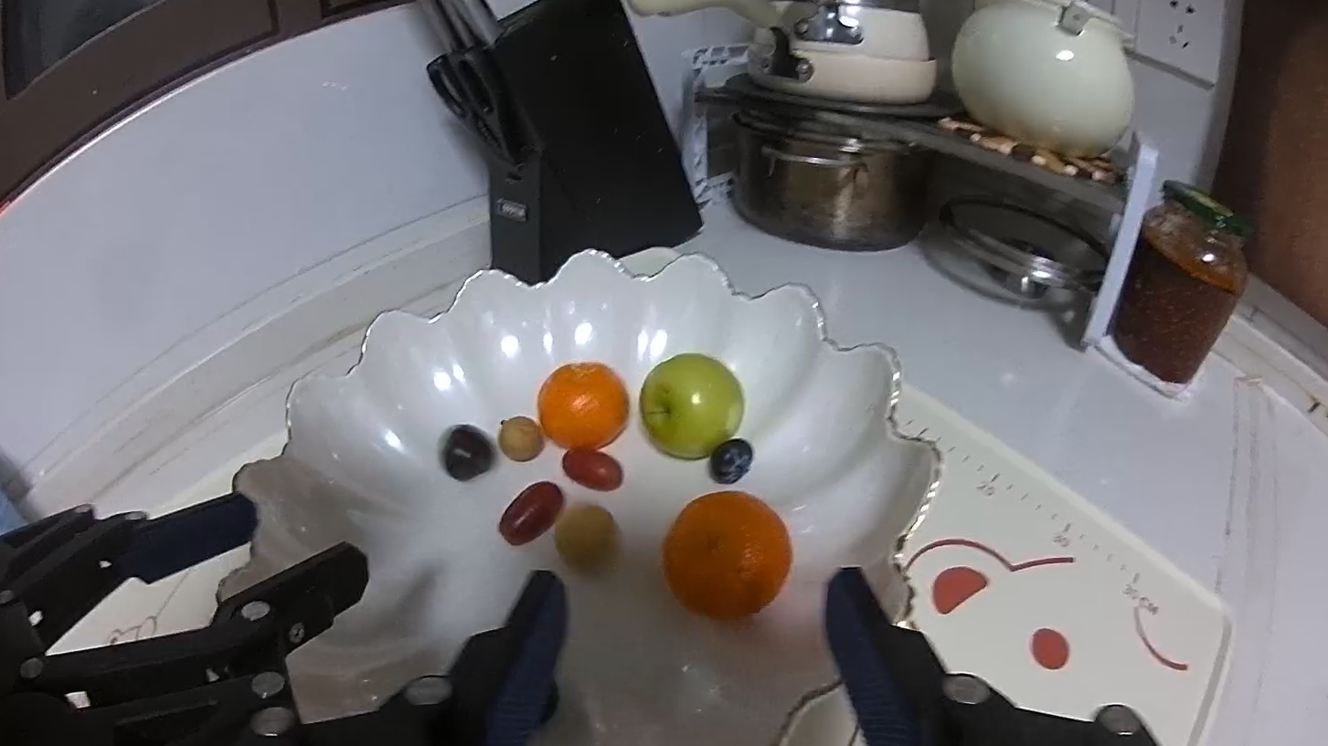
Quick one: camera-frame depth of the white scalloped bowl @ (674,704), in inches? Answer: Roughly 7.1 inches.
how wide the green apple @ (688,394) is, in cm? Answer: Just about 4.8 centimetres.
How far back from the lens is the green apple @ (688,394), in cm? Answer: 24.9 centimetres.
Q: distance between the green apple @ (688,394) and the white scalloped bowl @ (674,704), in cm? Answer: Around 13.1 centimetres, point to point.
